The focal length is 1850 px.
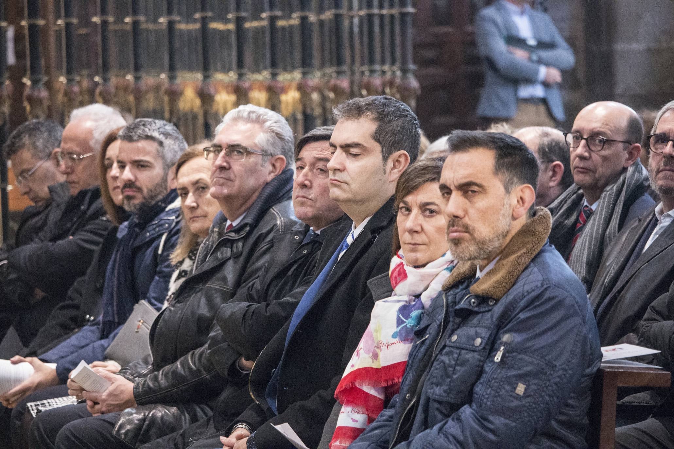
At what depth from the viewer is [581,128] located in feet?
23.4

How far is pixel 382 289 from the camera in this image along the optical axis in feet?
16.8

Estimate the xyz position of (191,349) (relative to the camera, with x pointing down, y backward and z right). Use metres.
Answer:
(0.46, -6.80, -0.53)

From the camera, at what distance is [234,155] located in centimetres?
716

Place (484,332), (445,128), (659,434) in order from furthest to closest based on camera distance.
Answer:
(445,128) → (659,434) → (484,332)

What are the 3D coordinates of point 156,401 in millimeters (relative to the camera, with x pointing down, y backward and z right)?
(641, -6699, -654)

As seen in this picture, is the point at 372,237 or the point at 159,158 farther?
the point at 159,158

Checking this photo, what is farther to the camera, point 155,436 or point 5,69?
point 5,69

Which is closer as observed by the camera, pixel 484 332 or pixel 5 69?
pixel 484 332

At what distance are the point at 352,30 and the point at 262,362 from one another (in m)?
6.51

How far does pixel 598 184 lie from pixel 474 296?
278cm

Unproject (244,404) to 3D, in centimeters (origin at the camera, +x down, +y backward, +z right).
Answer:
(59, -611, -30)

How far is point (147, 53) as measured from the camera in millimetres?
12547

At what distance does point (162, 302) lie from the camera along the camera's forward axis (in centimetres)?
791

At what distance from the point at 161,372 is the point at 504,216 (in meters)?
2.54

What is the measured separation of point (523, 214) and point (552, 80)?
8807 millimetres

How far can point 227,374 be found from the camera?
6.13m

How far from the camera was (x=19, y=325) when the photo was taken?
10.1m

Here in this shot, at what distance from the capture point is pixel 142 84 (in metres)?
12.4

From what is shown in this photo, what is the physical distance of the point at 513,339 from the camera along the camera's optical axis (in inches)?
161

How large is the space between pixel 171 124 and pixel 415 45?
574 centimetres

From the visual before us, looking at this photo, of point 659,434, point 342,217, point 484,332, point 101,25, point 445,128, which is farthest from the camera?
point 445,128

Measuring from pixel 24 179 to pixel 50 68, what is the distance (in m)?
2.56
